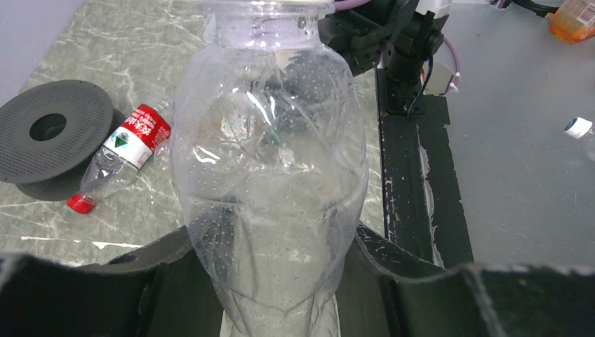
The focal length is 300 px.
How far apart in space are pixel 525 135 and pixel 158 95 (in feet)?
2.227

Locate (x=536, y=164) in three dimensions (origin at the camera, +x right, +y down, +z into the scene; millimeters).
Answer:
(398, -10, 498)

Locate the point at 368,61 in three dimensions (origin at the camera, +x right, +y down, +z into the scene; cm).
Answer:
(8.7, -13.1, 36.3)

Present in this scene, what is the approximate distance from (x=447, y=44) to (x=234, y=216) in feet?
2.309

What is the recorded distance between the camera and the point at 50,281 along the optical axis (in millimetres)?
37

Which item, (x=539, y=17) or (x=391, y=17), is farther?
(x=539, y=17)

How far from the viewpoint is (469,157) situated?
50.5 centimetres

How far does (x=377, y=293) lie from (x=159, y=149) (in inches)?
20.78

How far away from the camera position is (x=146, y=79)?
607 millimetres

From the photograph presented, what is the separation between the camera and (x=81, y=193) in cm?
45.8

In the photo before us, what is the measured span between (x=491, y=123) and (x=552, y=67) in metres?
0.218

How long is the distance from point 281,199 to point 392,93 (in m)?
0.537

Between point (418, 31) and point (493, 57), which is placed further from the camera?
point (493, 57)

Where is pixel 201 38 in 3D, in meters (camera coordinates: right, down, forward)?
(-0.211, -0.290, 0.666)

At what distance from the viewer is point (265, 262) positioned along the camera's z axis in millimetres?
85

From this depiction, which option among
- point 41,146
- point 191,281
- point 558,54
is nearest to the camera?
point 191,281

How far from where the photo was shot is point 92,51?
652 millimetres

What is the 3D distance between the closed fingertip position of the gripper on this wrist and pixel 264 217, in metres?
0.067

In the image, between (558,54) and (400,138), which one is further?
(558,54)

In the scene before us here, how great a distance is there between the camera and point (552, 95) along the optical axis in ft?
1.869

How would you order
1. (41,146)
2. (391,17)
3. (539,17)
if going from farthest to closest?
1. (539,17)
2. (41,146)
3. (391,17)

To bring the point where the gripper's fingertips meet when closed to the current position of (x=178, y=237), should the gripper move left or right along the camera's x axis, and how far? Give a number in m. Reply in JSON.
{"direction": "left", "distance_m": 0.031}

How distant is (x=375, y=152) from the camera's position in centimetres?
51.7

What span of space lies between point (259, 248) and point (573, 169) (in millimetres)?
619

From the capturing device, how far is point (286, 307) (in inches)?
3.53

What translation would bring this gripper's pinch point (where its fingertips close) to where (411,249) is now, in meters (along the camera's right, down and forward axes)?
(0.170, 0.096, 0.282)

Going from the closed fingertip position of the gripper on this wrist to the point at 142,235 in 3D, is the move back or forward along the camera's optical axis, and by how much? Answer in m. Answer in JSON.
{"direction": "forward", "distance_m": 0.301}
